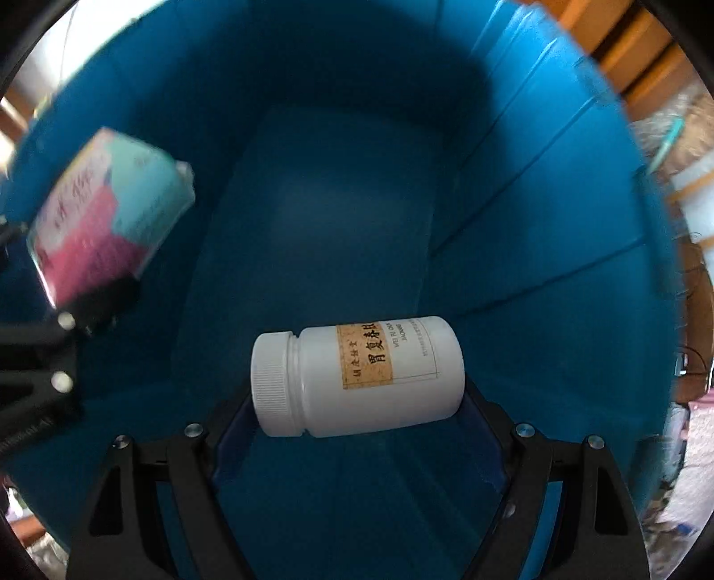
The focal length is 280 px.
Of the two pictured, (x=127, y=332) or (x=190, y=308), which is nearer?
(x=127, y=332)

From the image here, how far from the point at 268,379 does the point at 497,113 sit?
0.288 m

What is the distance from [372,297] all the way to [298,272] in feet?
0.330

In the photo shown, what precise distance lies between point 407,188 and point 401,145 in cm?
8.9

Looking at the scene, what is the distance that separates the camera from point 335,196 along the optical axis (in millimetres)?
366

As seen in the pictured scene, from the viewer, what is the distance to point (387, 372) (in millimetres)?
85

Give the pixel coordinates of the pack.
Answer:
[106,222]

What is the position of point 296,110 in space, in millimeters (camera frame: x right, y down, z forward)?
(-106, -332, 386)

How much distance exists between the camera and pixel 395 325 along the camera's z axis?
0.319 ft

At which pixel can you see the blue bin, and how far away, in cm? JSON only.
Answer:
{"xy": [535, 222], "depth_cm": 13.8}

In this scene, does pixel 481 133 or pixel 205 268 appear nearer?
pixel 481 133

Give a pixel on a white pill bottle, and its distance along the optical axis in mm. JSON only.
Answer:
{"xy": [357, 377], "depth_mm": 84}

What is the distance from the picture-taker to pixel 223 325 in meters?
0.331

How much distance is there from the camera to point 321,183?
0.368 metres

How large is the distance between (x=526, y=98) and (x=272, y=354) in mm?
255

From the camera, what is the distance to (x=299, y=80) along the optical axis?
321mm

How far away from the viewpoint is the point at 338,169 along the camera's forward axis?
14.79 inches

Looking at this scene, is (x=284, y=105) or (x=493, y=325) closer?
(x=493, y=325)

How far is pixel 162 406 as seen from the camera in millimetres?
257

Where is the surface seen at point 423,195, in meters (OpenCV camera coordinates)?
(0.098, -0.157, 0.379)
